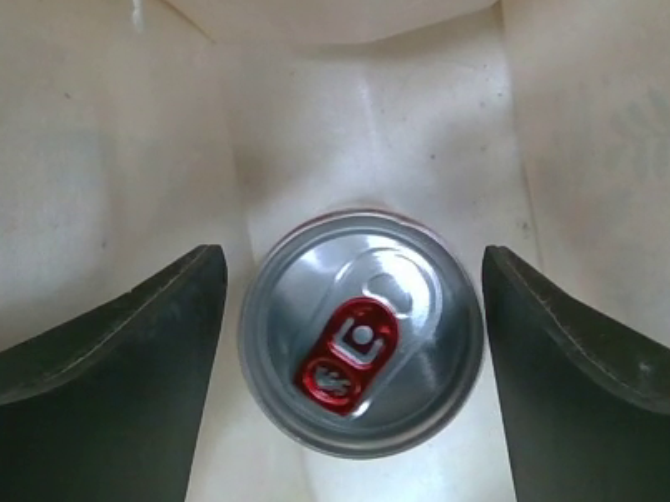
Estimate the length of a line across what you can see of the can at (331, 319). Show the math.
Physical span ≈ 5.5 cm
Edges: (254, 281), (470, 388)
Span in pixels = sqrt((470 - 254)^2 + (388 - 281)^2) = 241 px
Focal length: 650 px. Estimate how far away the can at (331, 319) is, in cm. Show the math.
Depth = focal length * physical span / span in pixels = 650 * 5.5 / 241 = 14.8 cm
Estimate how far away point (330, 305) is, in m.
0.147
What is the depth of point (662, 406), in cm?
6.2
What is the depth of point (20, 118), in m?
0.110
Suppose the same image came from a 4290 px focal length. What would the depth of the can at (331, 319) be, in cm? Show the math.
Depth = focal length * physical span / span in pixels = 4290 * 5.5 / 241 = 97.9 cm
